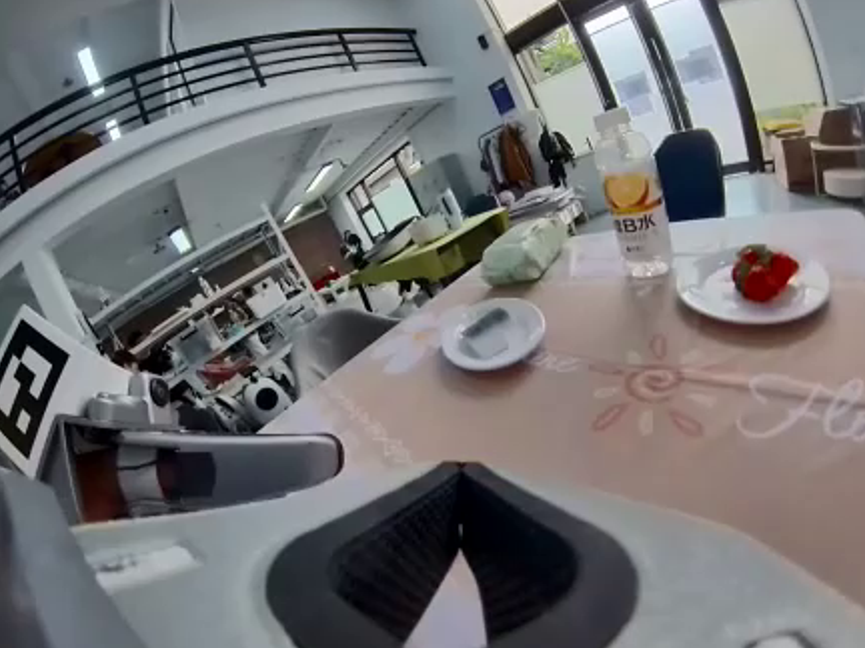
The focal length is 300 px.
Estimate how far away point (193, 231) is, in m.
3.492
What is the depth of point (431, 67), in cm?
362.8
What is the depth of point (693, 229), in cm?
38.5
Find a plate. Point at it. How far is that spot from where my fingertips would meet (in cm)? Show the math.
Where the fingertips would meet: at (446, 450), depth ≈ 10.7 cm
Plate: at (525, 331), depth ≈ 34.1 cm
Ahead = object depth - fingertip depth = 34.1 - 10.7 = 23.4 cm
Right of the fingertips ≈ 7.6 cm
Down from the fingertips ≈ -2.7 cm
Distance = √(ahead² + right² + down²) = √(23.4² + 7.6² + (-2.7)²) = 24.8 cm
